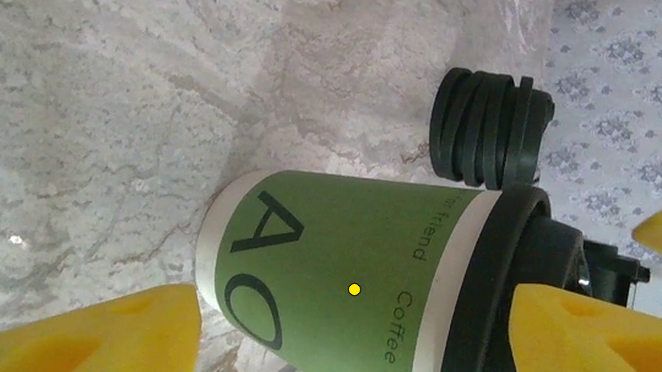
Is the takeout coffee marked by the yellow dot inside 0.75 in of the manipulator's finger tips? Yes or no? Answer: no
